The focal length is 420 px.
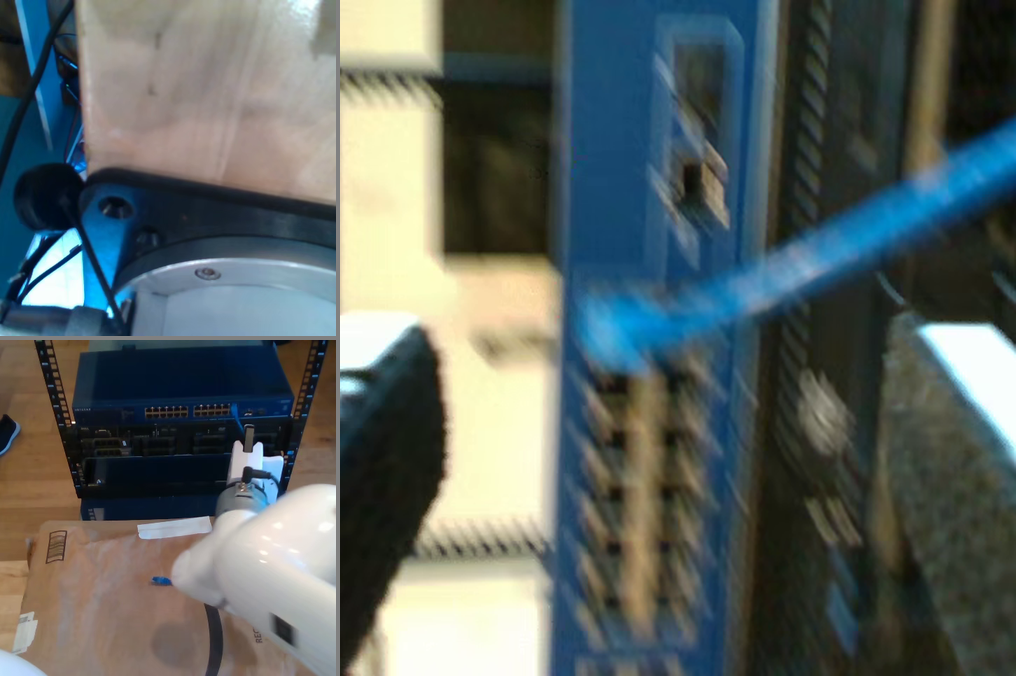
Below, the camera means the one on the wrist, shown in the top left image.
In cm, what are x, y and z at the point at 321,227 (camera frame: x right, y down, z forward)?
(4.5, 1.7, 12.5)

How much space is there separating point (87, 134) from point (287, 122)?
0.174 ft

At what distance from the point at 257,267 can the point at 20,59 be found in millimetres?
825

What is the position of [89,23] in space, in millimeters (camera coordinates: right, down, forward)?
(-17, -31, 94)

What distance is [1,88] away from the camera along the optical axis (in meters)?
0.920

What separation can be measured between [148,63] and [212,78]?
0.051ft

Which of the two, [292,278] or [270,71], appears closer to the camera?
[270,71]

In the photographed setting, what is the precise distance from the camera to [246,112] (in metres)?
0.105

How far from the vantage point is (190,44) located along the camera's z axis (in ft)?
0.311

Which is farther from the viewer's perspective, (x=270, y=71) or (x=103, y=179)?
(x=103, y=179)

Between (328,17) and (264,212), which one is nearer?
(328,17)

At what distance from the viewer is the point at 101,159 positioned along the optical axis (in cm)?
12.4

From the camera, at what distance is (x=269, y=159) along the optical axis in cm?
11.6

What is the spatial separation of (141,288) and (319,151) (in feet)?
0.264

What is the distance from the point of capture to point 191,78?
0.330 feet

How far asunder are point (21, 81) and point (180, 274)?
84.0 cm

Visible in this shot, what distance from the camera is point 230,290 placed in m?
0.141

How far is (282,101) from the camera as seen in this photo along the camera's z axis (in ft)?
0.335

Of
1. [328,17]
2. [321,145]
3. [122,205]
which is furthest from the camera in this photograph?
[122,205]

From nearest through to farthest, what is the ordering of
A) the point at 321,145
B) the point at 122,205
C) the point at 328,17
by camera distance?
the point at 328,17 < the point at 321,145 < the point at 122,205

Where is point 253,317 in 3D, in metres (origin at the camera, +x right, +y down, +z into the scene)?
(0.027, 0.046, 0.133)

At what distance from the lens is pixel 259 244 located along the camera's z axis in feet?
0.437

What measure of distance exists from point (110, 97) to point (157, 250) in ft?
0.196
